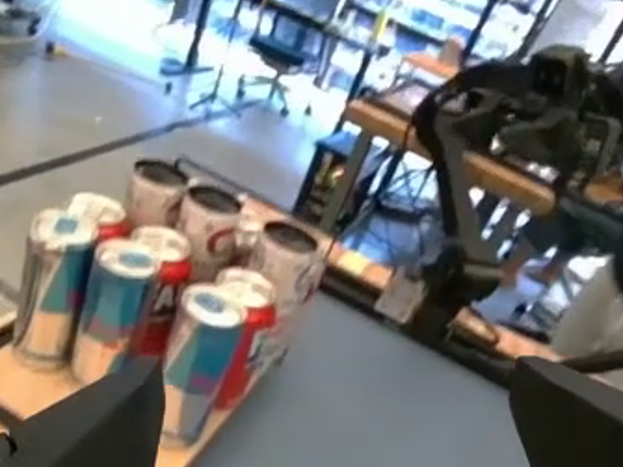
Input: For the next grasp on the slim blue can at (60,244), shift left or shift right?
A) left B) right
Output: A) left
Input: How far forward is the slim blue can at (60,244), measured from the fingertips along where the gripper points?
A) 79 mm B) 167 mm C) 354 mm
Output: C) 354 mm
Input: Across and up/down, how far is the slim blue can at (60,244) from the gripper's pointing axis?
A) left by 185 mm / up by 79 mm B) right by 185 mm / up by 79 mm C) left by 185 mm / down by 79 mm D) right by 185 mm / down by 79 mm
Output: C) left by 185 mm / down by 79 mm
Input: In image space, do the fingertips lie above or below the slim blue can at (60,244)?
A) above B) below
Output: B) below
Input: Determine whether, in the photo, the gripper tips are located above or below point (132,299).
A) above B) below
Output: B) below
